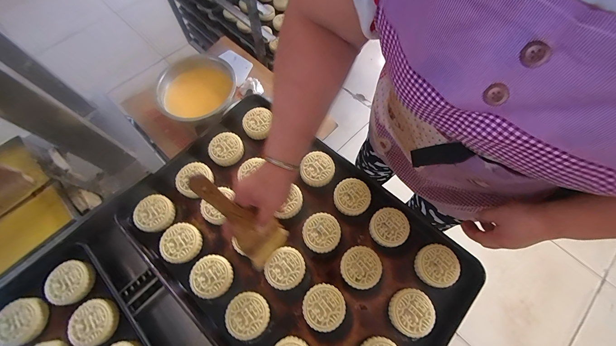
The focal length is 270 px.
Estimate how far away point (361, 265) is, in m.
0.47
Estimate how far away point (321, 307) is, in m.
0.44
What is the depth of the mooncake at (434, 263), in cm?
47.5
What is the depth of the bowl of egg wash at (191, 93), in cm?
78.0
